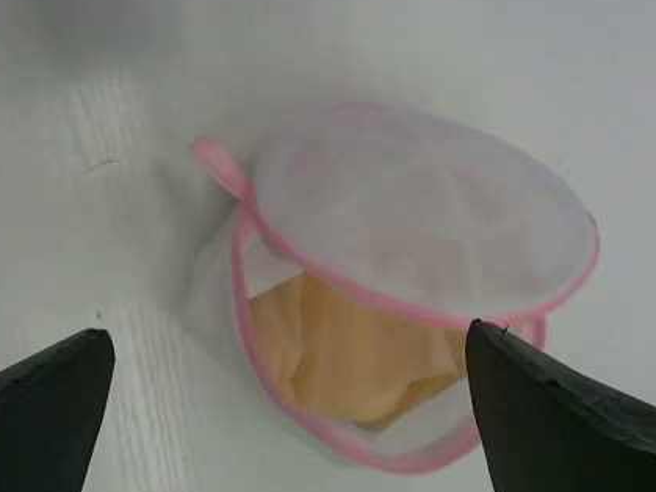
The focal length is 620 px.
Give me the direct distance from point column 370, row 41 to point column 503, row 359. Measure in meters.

About 0.288 m apart.

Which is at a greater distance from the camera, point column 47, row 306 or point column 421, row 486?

I think point column 421, row 486.

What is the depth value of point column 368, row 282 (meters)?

Its depth is about 0.228 m.

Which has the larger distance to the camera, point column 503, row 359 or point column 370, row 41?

Looks like point column 370, row 41.

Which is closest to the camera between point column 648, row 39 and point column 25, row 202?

Should be point column 25, row 202.

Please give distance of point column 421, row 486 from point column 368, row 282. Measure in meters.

Just about 0.232 m.

